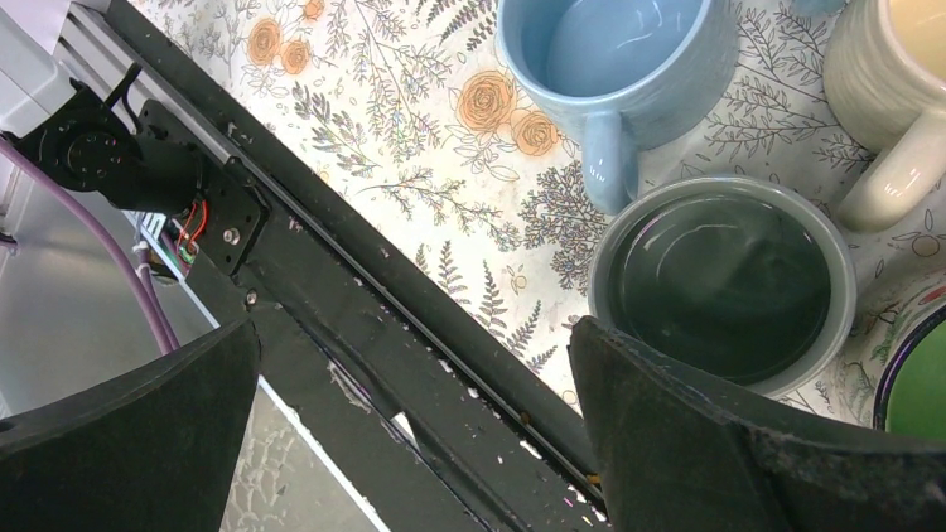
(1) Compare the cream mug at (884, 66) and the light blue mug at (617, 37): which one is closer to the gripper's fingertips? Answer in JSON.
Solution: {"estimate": "cream mug"}
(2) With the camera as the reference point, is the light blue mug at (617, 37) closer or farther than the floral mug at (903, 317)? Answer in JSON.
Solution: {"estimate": "farther"}
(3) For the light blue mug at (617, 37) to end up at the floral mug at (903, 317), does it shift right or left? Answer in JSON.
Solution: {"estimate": "right"}
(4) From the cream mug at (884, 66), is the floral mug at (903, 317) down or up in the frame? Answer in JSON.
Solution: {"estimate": "down"}
